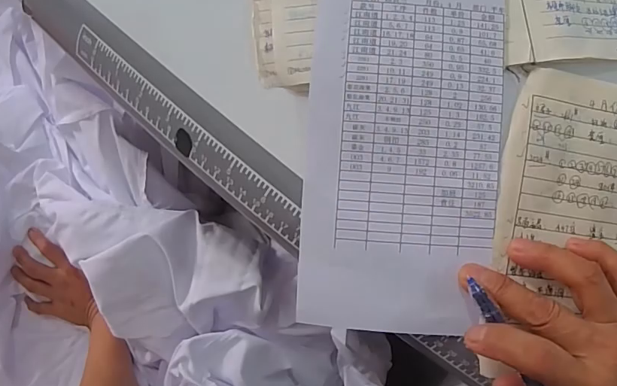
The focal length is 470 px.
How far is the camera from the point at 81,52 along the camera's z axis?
0.279 m

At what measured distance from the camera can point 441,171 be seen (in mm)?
235

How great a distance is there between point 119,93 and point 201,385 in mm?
240

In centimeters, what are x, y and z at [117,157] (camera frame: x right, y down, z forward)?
(-17.6, -3.1, 40.2)

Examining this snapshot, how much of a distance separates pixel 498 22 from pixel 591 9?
6.2cm

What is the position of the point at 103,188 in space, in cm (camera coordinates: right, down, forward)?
(-20.3, -0.4, 42.8)

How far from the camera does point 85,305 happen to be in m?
0.476

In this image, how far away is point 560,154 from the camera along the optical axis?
0.224m

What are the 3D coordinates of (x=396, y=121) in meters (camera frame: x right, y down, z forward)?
(0.045, -0.037, 0.236)

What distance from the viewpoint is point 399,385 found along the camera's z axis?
43.3 centimetres

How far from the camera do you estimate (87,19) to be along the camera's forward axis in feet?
0.872

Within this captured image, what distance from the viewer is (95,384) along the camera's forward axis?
35.0 cm

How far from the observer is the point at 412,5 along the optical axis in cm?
23.2

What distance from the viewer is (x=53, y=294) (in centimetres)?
46.8

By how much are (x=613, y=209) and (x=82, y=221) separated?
1.323 ft

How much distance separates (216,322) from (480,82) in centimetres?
32.6

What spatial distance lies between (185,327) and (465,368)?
25.9 cm
